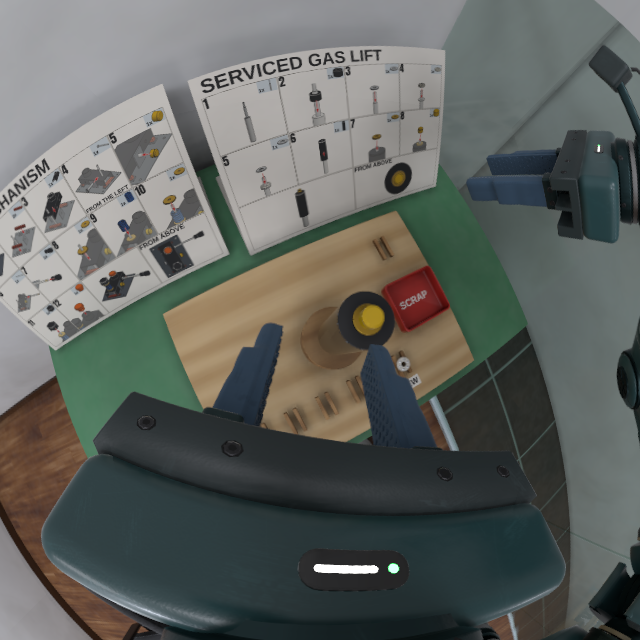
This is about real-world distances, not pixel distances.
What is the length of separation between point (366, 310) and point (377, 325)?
0.01 meters

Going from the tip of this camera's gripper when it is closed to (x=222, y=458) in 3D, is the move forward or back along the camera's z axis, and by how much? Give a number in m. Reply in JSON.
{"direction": "back", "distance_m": 0.101}

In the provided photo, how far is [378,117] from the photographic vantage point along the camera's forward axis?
37.0 centimetres

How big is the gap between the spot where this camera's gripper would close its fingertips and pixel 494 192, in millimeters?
189

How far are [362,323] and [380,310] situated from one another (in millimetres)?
17

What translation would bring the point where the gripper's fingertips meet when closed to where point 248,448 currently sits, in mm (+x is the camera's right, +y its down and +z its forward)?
(-17, 11, -97)

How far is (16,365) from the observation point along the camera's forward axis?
0.65m

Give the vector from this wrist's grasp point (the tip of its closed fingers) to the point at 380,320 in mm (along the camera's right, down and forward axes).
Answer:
(45, -16, 63)

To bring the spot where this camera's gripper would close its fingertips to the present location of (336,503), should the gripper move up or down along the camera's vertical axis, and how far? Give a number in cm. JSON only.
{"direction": "down", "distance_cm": 1.9}

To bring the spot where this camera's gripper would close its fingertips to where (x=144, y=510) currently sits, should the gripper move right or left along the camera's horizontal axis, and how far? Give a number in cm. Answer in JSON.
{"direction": "left", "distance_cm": 3.2}

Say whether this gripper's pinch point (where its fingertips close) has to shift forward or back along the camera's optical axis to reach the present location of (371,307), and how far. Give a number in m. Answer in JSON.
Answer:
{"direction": "forward", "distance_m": 0.063}

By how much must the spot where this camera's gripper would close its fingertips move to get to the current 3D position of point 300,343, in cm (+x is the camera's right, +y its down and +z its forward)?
(-3.2, 2.0, 29.1)

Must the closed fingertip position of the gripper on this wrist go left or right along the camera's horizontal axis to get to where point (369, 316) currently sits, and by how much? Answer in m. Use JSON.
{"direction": "right", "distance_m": 0.036}

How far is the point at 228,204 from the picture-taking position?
47.9cm

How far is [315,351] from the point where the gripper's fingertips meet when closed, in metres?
0.24

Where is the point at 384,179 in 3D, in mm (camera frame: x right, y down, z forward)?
(119, -260, 472)

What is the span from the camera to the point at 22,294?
11.29 inches

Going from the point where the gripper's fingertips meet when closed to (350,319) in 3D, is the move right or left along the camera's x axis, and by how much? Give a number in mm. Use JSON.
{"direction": "right", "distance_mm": 23}

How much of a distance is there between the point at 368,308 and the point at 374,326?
1.5 centimetres

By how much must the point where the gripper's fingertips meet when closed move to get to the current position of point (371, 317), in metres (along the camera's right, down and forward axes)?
(0.037, -0.018, 0.062)
